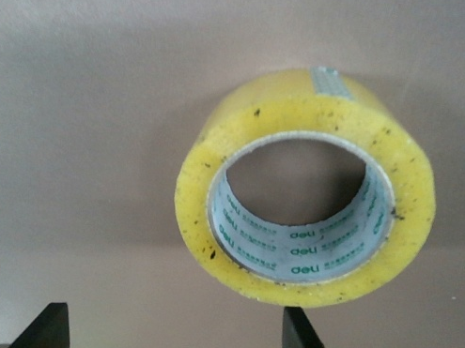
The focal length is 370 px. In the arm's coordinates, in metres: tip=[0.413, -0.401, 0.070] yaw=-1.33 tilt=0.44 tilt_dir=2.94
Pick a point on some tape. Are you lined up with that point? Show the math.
Tape: at (331, 261)
Where the gripper would land: (206, 229)
Gap right in the picture ≈ 0.071 m
Gap up in the picture ≈ 0.009 m (measured parallel to the ground, though from here the point appears below the landing spot)
Picture right, in the arm's axes = (cos(yaw), sin(yaw)) = (cos(-1.33), sin(-1.33)) = (0.238, -0.971)
Picture up, in the arm's axes = (-sin(yaw), cos(yaw)) = (0.971, 0.238)
Move = gap right * picture right + gap up * picture up = 0.071 * (0.238, -0.971) + 0.009 * (0.971, 0.238) = (0.026, -0.067) m
Target = tip + move = (0.413, -0.401) + (0.026, -0.067) = (0.439, -0.468) m
Distance to move = sqrt(0.026^2 + (-0.067)^2) = 0.072 m
Lined up (within 0.02 m)? 0.072 >= 0.02, so no
